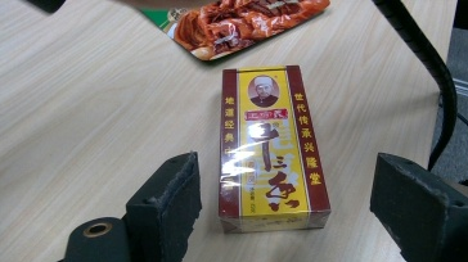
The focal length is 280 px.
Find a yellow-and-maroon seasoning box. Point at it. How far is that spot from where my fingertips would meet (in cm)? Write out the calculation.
Where the fingertips would meet: pixel (286, 172), depth: about 11.4 cm
Yellow-and-maroon seasoning box: pixel (273, 189), depth: about 15.2 cm
Ahead = object depth - fingertip depth = 15.2 - 11.4 = 3.8 cm
Right of the fingertips: about -0.4 cm
Down from the fingertips: about 1.2 cm
Distance = sqrt(ahead^2 + right^2 + down^2) = sqrt(3.8^2 + (-0.4)^2 + 1.2^2) = 4.0 cm
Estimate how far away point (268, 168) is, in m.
0.159
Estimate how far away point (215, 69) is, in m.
0.246
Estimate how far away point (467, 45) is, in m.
1.321
